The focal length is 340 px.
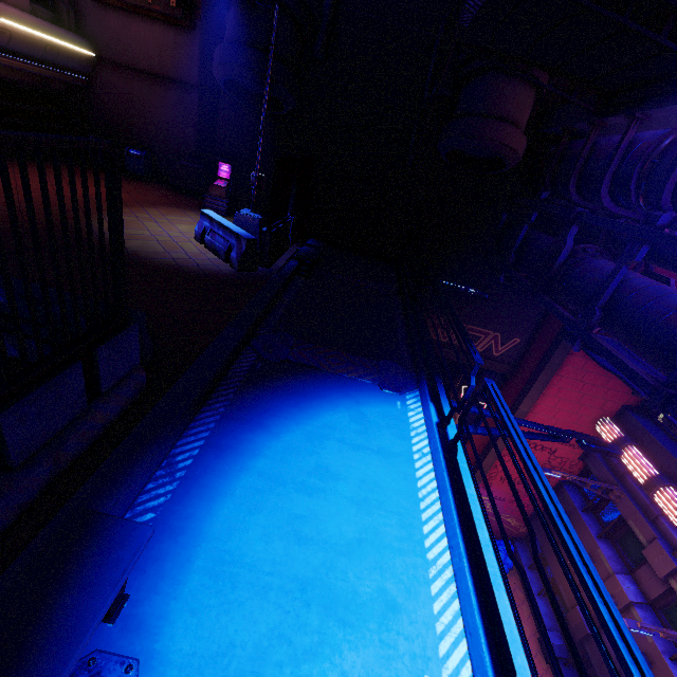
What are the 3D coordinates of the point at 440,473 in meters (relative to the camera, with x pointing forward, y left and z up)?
(4.44, -1.34, -1.77)

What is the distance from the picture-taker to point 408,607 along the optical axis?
306 cm

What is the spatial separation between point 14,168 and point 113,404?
531 inches

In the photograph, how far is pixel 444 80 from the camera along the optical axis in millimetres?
11086

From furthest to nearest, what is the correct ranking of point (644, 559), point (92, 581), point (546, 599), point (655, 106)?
point (546, 599) > point (644, 559) > point (655, 106) > point (92, 581)

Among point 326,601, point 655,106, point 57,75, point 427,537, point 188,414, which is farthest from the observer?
point 57,75

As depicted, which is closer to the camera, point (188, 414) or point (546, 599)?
point (188, 414)

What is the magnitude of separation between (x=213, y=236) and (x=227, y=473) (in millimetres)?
7338

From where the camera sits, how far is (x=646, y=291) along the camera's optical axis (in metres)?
6.63

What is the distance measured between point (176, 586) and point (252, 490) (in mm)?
1055

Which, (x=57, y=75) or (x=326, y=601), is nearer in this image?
(x=326, y=601)

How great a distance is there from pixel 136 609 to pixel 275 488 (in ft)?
4.93

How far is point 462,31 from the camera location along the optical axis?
23.8 feet

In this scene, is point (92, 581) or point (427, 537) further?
point (427, 537)

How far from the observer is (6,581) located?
2428 millimetres

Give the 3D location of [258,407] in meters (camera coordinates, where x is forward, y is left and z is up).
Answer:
(4.78, 1.13, -0.98)

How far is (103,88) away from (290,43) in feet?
34.1

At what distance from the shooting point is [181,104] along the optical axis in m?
14.8

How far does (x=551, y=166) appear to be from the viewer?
1065cm

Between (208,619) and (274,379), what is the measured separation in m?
3.18

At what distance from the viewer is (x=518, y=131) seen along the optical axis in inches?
382

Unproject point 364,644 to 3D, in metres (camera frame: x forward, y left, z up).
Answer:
(2.75, -0.21, -2.48)

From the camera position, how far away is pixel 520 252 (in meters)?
11.5
